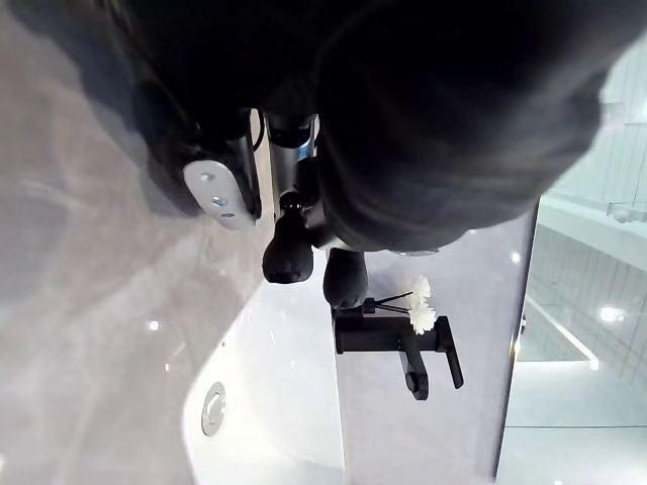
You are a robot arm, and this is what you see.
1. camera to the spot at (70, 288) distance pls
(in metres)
roughly 0.104 m
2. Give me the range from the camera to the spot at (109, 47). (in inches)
roughly 4.1 in
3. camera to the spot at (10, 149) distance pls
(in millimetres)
roughly 80 mm
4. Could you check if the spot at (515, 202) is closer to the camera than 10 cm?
yes
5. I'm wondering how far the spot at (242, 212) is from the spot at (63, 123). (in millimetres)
roughly 66 mm
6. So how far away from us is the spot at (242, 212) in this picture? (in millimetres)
roughly 141 mm
